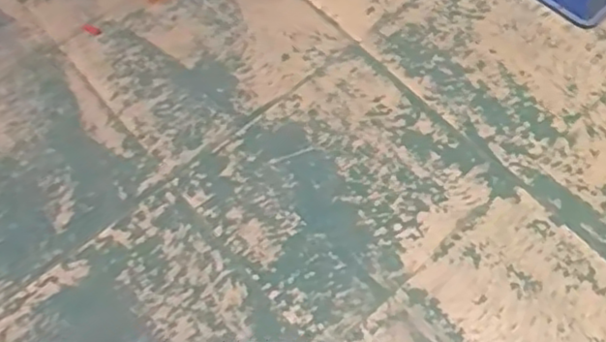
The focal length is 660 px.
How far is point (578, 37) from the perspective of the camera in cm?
140.4

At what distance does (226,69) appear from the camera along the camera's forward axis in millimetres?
1597

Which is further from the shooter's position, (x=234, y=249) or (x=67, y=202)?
(x=67, y=202)

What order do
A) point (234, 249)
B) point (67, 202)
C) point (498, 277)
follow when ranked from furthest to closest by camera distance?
1. point (67, 202)
2. point (234, 249)
3. point (498, 277)

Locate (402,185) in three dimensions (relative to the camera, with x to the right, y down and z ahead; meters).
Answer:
(0.205, 0.030, 1.349)

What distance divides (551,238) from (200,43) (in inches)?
36.56

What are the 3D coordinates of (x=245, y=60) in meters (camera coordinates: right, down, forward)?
(-0.121, -0.256, 1.588)

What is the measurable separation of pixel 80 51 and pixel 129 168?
36.8 centimetres

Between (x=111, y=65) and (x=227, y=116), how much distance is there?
1.072 feet

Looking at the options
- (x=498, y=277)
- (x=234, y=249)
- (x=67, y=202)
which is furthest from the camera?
(x=67, y=202)

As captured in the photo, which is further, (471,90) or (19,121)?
(19,121)

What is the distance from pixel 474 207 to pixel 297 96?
0.473m

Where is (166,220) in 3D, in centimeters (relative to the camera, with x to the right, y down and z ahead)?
(-25.3, 9.4, 145.1)

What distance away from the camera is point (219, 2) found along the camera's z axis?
1700 millimetres

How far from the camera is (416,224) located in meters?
1.306

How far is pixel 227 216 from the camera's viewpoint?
1421mm

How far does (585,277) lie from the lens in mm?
1165

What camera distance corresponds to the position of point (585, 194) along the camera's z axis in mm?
1249

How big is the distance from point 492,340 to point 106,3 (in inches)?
49.17

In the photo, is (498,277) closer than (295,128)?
Yes

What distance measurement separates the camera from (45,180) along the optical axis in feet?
5.151

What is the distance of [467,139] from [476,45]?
0.248 meters

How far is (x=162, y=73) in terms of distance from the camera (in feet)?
5.370
